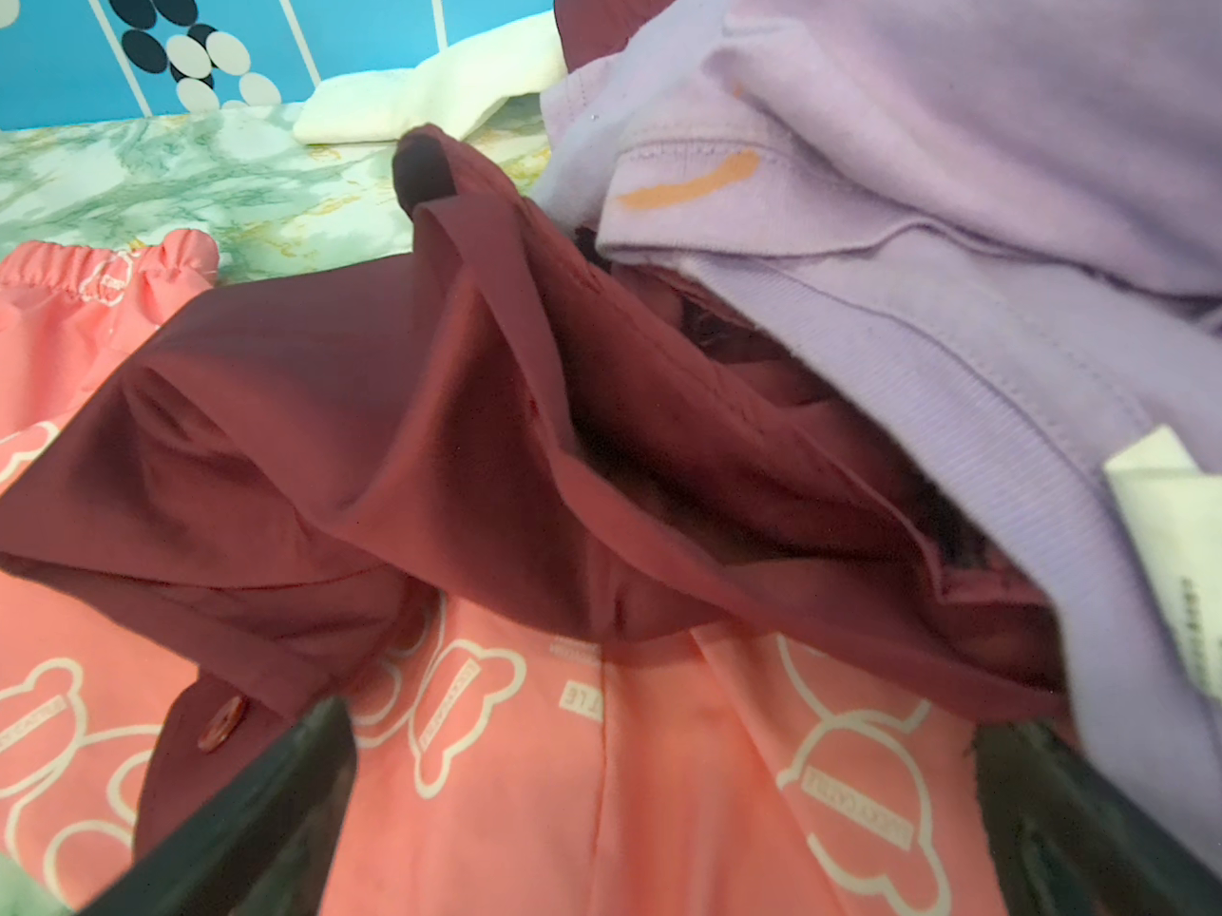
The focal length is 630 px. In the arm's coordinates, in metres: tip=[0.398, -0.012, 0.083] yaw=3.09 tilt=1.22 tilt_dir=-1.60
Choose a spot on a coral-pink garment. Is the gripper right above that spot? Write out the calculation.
Coral-pink garment: pixel (697, 790)
Spot straight below the gripper: (666, 804)
Error right in the image: about 0.006 m
Error up in the image: about 0.003 m
Image right, in the arm's axes = (cos(yaw), sin(yaw)) = (cos(3.09), sin(3.09)) = (-0.999, 0.052)
Image up, in the arm's axes = (-sin(yaw), cos(yaw)) = (-0.052, -0.999)
Move = error right * image right + error up * image up = 0.006 * (-0.999, 0.052) + 0.003 * (-0.052, -0.999) = (-0.006, -0.003) m
Target = tip + move = (0.398, -0.012) + (-0.006, -0.003) = (0.392, -0.015) m
Distance to move = sqrt((-0.006)^2 + (-0.003)^2) = 0.007 m
Lined up (within 0.02 m)? 0.007 < 0.02, so yes
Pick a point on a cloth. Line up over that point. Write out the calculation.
Cloth: pixel (7, 698)
Spot straight below the gripper: (666, 804)
Error right in the image: about -0.168 m
Error up in the image: about 0.027 m
Image right, in the arm's axes = (cos(yaw), sin(yaw)) = (cos(3.09), sin(3.09)) = (-0.999, 0.052)
Image up, in the arm's axes = (-sin(yaw), cos(yaw)) = (-0.052, -0.999)
Move = error right * image right + error up * image up = -0.168 * (-0.999, 0.052) + 0.027 * (-0.052, -0.999) = (0.166, -0.036) m
Target = tip + move = (0.398, -0.012) + (0.166, -0.036) = (0.564, -0.048) m
Distance to move = sqrt(0.166^2 + (-0.036)^2) = 0.170 m
Lined up already (within 0.02 m)? 0.170 >= 0.02, so no
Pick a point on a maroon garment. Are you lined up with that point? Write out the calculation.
Maroon garment: pixel (475, 417)
Spot straight below the gripper: (666, 804)
Error right in the image: about -0.034 m
Error up in the image: about 0.049 m
Image right, in the arm's axes = (cos(yaw), sin(yaw)) = (cos(3.09), sin(3.09)) = (-0.999, 0.052)
Image up, in the arm's axes = (-sin(yaw), cos(yaw)) = (-0.052, -0.999)
Move = error right * image right + error up * image up = -0.034 * (-0.999, 0.052) + 0.049 * (-0.052, -0.999) = (0.031, -0.051) m
Target = tip + move = (0.398, -0.012) + (0.031, -0.051) = (0.429, -0.063) m
Distance to move = sqrt(0.031^2 + (-0.051)^2) = 0.060 m
Lined up (within 0.02 m)? 0.060 >= 0.02, so no
